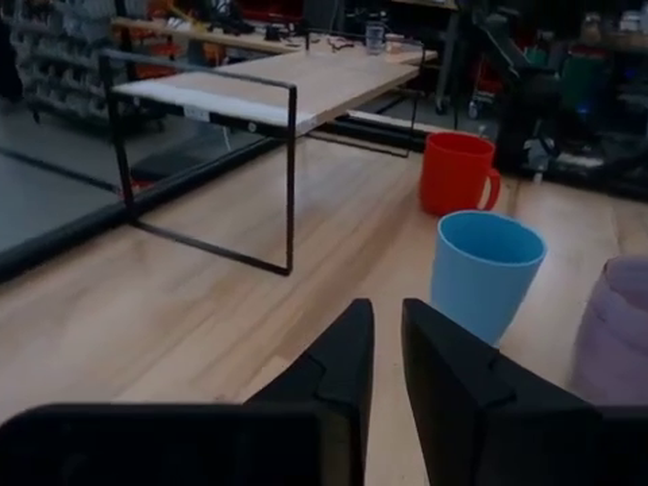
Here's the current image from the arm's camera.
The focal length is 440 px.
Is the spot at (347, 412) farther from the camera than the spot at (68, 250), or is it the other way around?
The spot at (68, 250).
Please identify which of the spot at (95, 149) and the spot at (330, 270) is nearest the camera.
The spot at (330, 270).
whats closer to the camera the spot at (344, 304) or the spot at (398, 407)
The spot at (398, 407).
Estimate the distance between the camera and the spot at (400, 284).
42.1 centimetres.
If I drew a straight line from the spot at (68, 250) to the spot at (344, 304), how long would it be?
27.9 centimetres.
